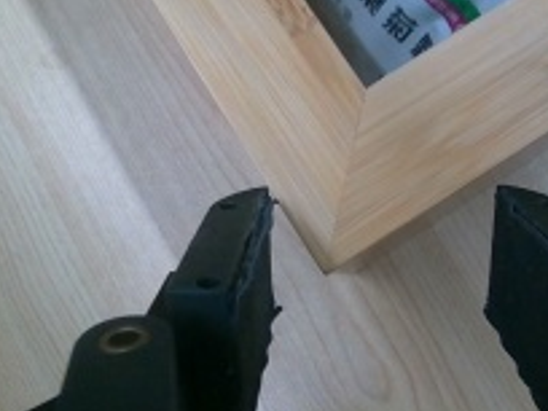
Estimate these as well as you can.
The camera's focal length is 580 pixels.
the spot at x=135, y=141 distance from lens:
20.2 cm
range to the spot at x=269, y=146:
10.1 cm
distant one of the spot at x=490, y=165, the spot at x=151, y=278:
the spot at x=151, y=278
the spot at x=251, y=14 depth (from camera):
10.4 cm
